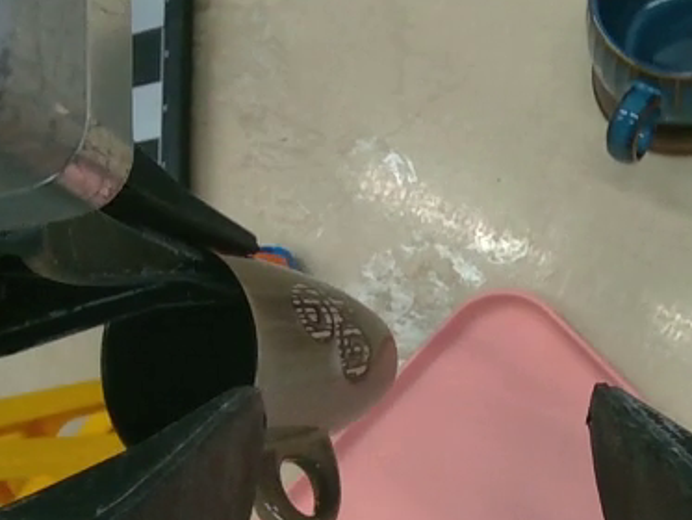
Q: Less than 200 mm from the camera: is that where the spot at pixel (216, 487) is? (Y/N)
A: Y
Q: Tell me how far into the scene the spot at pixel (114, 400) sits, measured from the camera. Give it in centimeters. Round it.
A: 23 cm
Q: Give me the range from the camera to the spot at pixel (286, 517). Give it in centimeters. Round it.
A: 20 cm
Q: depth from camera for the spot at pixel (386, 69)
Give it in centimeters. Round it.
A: 42 cm
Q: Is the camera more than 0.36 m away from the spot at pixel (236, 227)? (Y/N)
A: N
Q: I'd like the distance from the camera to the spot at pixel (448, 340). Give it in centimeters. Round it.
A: 37 cm
